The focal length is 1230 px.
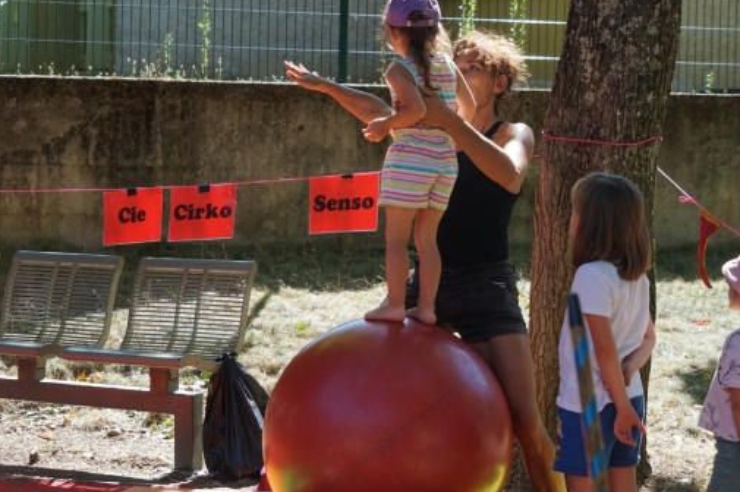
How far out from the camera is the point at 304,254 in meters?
12.1

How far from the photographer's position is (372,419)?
176 inches

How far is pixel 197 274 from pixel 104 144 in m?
4.09

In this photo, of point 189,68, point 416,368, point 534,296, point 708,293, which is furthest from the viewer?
point 189,68

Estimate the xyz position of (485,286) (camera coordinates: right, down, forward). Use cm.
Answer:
(47, 16, 499)

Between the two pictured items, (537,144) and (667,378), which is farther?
(537,144)

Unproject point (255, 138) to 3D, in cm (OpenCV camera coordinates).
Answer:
(-112, -105, 1200)

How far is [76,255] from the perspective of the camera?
8541 mm

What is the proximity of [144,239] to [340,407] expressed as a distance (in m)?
4.65

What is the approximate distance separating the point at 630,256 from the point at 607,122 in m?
2.11

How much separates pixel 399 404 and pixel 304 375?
16.7 inches

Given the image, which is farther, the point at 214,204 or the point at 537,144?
the point at 537,144

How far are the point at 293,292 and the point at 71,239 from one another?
2363mm

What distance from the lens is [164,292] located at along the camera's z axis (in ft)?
27.0

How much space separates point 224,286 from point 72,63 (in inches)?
217

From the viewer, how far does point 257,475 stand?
7.43 meters

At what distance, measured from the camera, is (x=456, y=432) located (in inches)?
178

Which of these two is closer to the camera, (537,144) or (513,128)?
(513,128)

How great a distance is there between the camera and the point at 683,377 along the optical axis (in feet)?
30.0

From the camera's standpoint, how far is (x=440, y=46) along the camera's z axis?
16.4 ft

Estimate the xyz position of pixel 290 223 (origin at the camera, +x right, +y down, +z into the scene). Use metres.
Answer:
(-0.79, -0.23, 12.21)

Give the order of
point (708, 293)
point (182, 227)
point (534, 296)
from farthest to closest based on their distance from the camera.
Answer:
1. point (708, 293)
2. point (182, 227)
3. point (534, 296)

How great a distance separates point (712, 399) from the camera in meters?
5.19
